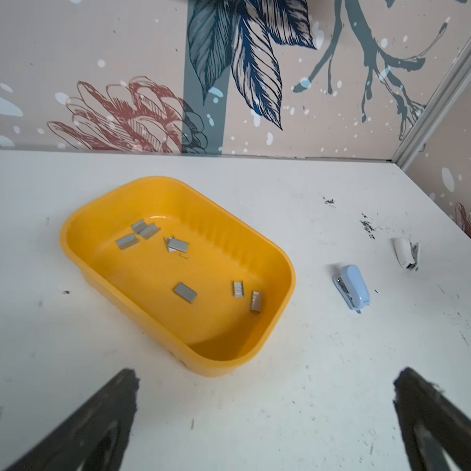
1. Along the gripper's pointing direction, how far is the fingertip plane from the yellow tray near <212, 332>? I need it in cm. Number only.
16.5
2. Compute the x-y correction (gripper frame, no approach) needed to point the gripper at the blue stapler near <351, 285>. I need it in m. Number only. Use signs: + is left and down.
(-0.130, 0.153)
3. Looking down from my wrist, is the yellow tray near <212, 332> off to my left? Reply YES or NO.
YES.
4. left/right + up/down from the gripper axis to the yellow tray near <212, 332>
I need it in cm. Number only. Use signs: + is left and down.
(5.8, 15.0)
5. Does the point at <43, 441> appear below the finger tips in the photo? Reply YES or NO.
YES.
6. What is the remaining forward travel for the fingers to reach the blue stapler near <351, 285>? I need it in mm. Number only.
248
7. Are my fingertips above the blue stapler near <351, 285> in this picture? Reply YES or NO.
NO.
